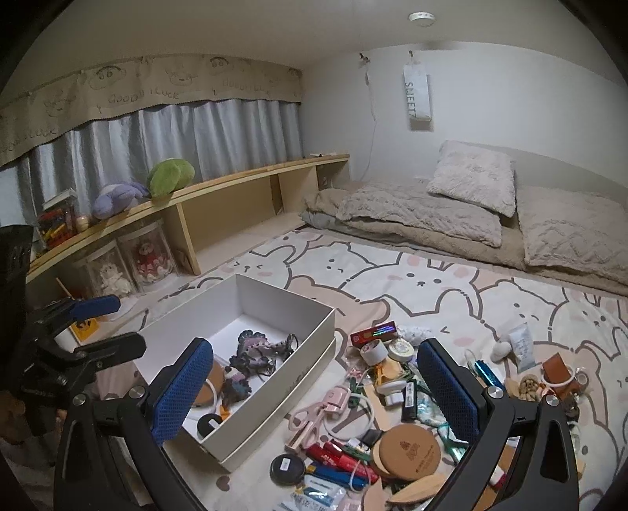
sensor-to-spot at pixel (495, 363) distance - 357 mm.
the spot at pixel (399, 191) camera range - 919 mm.
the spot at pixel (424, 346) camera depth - 100 mm.
